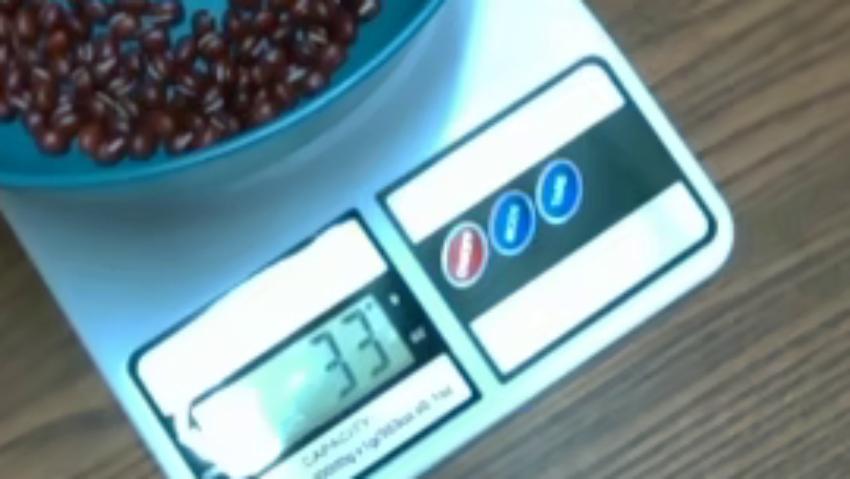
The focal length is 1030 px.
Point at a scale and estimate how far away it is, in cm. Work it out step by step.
Location: (325, 304)
Opposite edges: (118, 394), (630, 67)
Apparent size = sqrt((630 - 118)**2 + (394 - 67)**2) = 608 px
Physical size ~ 15.1 cm
Distance = focal length * physical size / apparent size = 1030 * 15.1 / 608 = 25.6 cm
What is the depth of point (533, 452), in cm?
26.1
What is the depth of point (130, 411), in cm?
24.6
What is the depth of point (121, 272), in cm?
25.2
